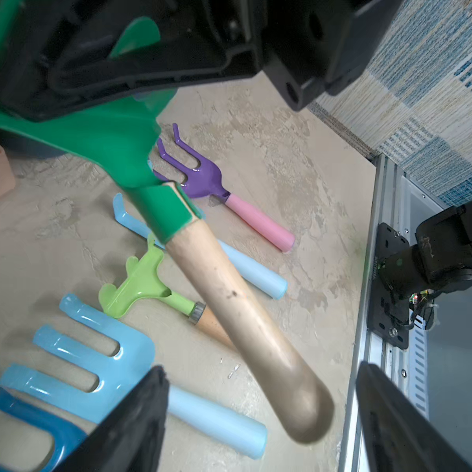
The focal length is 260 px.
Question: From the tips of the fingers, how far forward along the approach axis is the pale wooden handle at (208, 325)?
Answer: 0.125 metres.

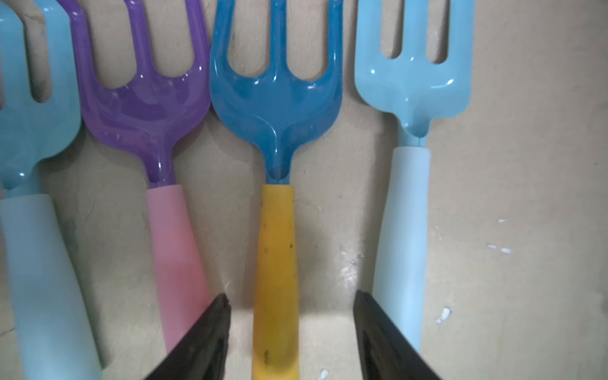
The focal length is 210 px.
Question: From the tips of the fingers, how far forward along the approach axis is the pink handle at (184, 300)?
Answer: 0.006 metres.

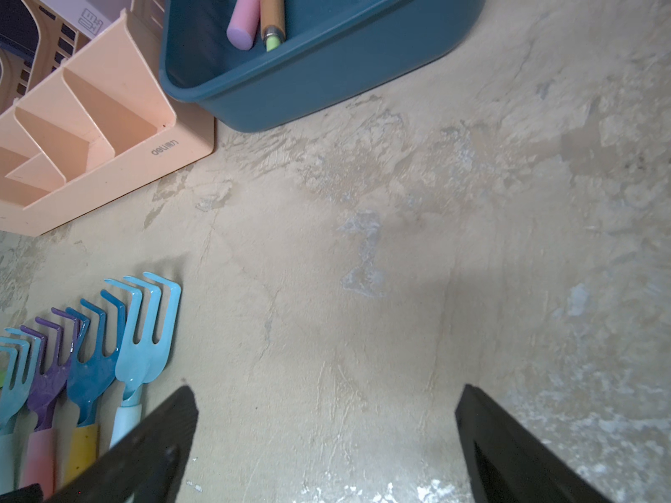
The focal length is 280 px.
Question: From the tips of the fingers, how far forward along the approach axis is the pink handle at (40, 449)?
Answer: 0.097 metres.

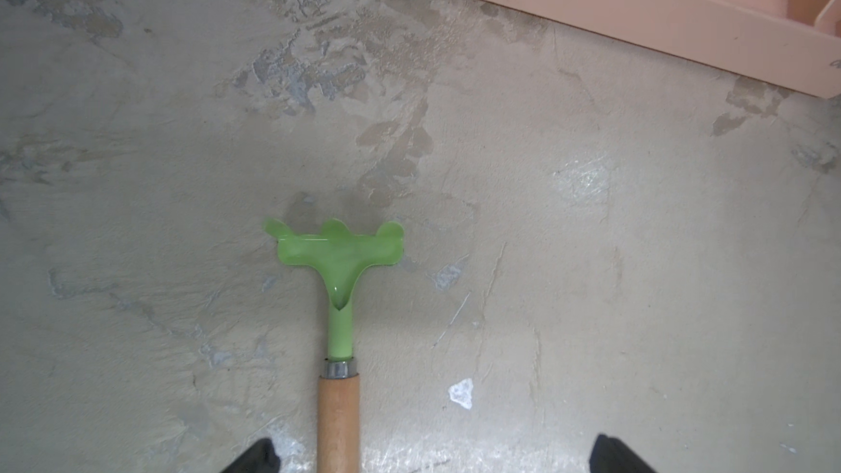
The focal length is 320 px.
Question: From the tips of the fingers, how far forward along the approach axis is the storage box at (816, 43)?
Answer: 0.194 metres.

